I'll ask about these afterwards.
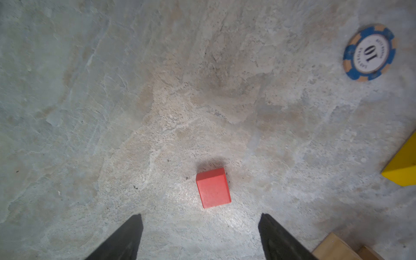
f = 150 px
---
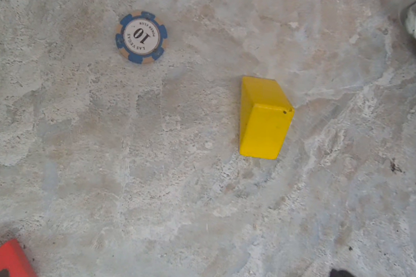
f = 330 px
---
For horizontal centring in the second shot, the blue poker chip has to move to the right.
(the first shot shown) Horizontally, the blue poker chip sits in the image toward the right.
